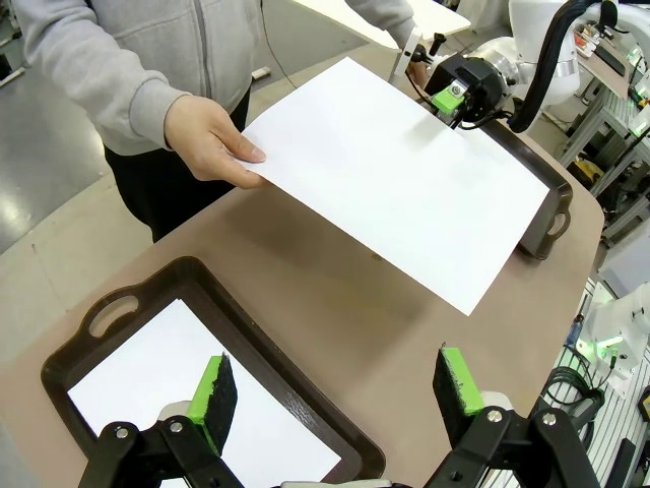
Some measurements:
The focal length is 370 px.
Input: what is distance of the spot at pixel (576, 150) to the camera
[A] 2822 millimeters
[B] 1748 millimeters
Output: [B]
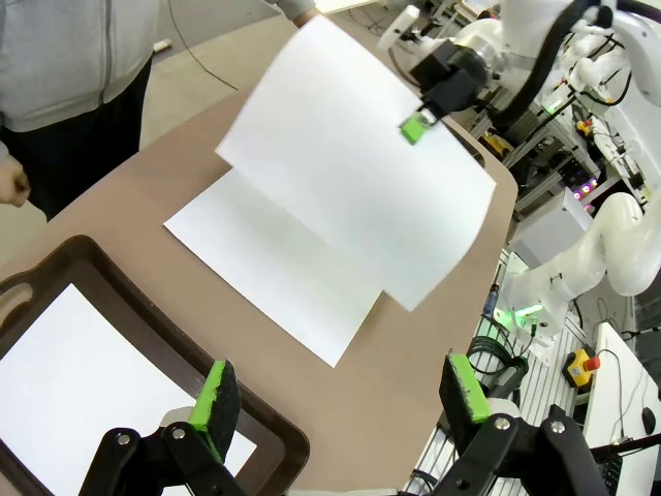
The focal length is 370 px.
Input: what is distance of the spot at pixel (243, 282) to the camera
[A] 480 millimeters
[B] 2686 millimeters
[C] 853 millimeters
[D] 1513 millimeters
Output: [A]
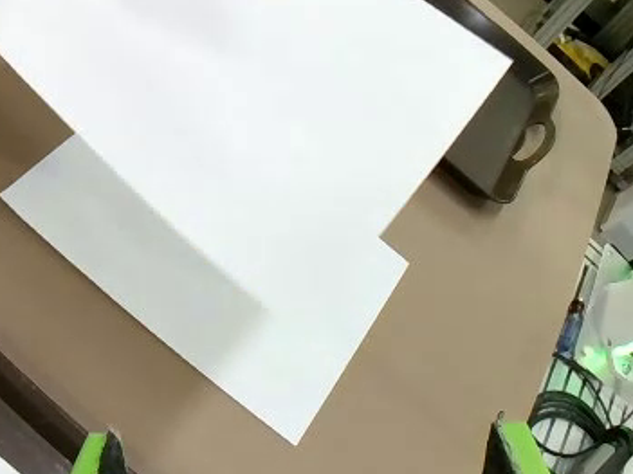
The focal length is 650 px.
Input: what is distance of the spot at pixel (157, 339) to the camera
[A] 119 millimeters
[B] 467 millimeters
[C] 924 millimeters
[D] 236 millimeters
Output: [B]
